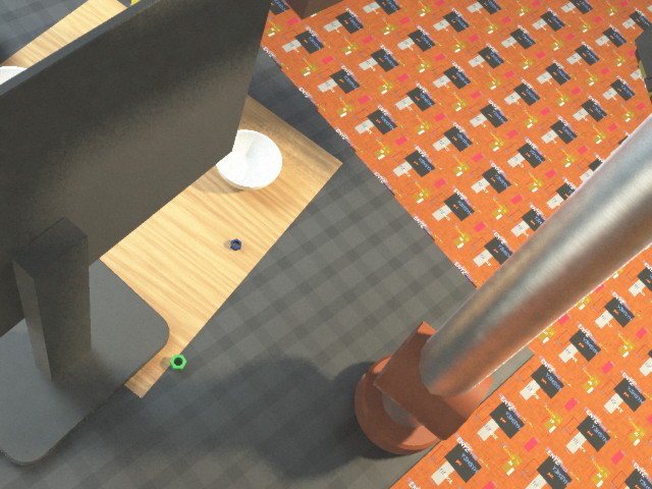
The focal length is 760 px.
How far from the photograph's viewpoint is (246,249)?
971mm

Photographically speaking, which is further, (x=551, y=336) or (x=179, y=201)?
(x=551, y=336)

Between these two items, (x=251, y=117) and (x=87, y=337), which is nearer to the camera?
(x=87, y=337)

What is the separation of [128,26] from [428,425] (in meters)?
0.513

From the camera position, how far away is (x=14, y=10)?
1.050 meters

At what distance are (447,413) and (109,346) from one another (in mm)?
381

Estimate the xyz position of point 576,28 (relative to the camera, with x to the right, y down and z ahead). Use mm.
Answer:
(778, -674, 2372)

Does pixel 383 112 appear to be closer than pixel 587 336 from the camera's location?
No

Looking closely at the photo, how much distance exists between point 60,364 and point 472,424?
3.567ft

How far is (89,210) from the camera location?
658 millimetres

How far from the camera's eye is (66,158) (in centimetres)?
56.2

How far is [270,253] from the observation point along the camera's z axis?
38.52 inches

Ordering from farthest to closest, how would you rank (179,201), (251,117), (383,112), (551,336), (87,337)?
(383,112) > (551,336) > (251,117) > (179,201) > (87,337)

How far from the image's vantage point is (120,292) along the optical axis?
0.892 metres

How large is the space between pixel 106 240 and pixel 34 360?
0.625ft

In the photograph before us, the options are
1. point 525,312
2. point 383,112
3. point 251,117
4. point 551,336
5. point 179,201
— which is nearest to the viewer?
point 525,312

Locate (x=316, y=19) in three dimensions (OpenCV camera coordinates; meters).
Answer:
(-0.027, -0.621, 2.107)

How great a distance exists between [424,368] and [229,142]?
317 mm

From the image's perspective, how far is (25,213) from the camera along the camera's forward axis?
0.571 meters

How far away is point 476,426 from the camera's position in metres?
1.671

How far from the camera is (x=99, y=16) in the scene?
1081mm

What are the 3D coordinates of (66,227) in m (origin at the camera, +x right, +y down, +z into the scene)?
(-0.211, -0.014, 0.622)

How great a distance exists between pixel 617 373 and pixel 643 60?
121.4 cm
